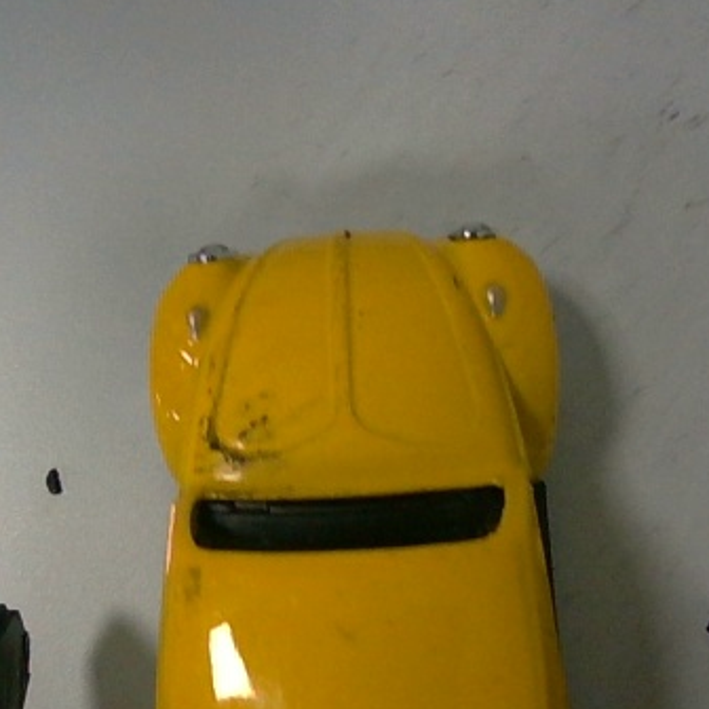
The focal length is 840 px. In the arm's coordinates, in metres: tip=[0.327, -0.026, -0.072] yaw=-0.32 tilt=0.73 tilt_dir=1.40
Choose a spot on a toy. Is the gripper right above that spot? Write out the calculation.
Toy: pixel (353, 585)
Spot straight below the gripper: (334, 614)
Gap right in the picture ≈ 0.002 m
Gap up in the picture ≈ 0.003 m
Picture right, in the arm's axes = (cos(yaw), sin(yaw)) = (cos(-0.32), sin(-0.32)) = (0.949, -0.315)
Picture up, in the arm's axes = (-sin(yaw), cos(yaw)) = (0.315, 0.949)
Move = gap right · picture right + gap up · picture up = 0.002 · (0.949, -0.315) + 0.003 · (0.315, 0.949) = (0.003, 0.002) m
New position = tip + move = (0.327, -0.026) + (0.003, 0.002) = (0.330, -0.024) m
Length of the move = √(0.003² + 0.002²) = 0.004 m
Lined up (within 0.02 m)? 0.004 < 0.02, so yes
